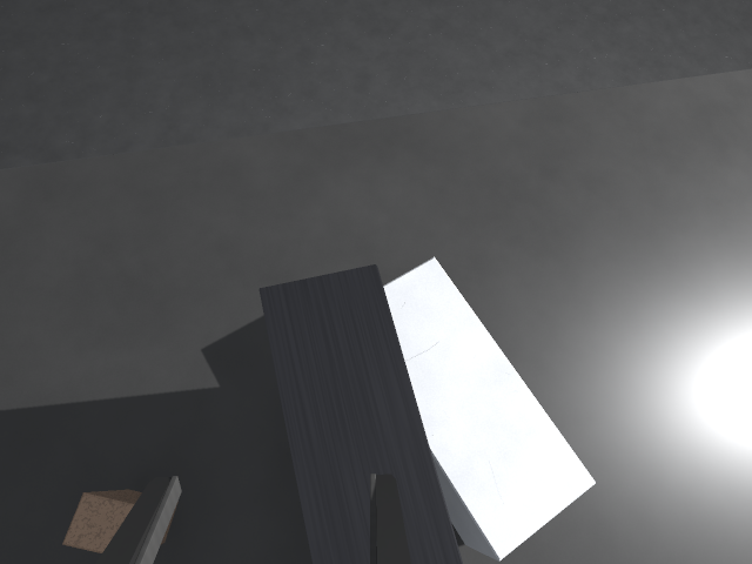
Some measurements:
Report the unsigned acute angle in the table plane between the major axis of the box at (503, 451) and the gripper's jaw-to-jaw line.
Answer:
58 deg
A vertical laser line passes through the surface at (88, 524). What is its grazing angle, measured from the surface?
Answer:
90 deg
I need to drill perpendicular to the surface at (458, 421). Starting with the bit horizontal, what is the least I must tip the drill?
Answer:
90 deg
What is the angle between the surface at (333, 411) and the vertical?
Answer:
90 deg
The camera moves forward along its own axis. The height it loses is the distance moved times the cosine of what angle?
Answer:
22 deg
